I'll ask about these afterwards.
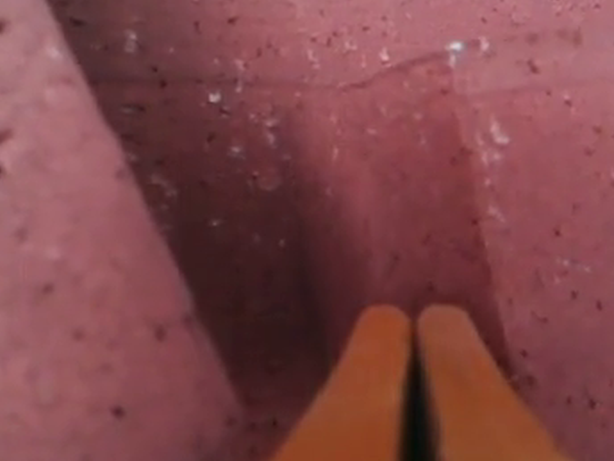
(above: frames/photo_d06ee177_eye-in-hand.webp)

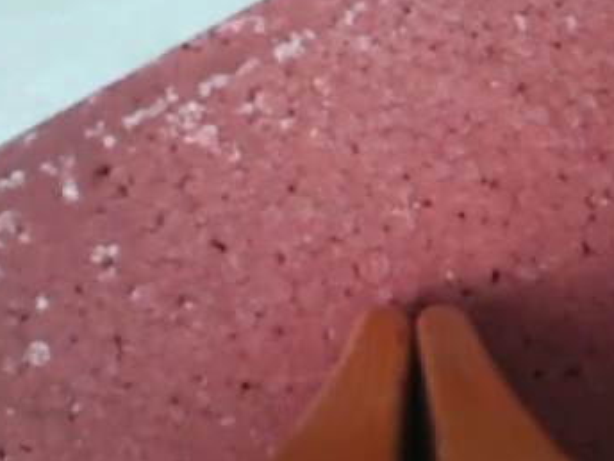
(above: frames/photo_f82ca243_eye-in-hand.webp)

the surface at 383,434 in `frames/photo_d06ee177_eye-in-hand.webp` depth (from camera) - 3.4 in
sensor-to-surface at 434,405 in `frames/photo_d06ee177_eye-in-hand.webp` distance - 3.6 in
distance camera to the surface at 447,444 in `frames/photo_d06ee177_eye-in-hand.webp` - 3.3 in
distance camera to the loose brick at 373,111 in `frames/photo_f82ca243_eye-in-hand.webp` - 4.9 in
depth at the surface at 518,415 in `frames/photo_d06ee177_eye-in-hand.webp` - 3.4 in
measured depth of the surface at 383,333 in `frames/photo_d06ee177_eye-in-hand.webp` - 4.2 in
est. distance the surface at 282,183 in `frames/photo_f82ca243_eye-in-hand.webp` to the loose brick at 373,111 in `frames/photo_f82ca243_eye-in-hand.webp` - 0.7 in
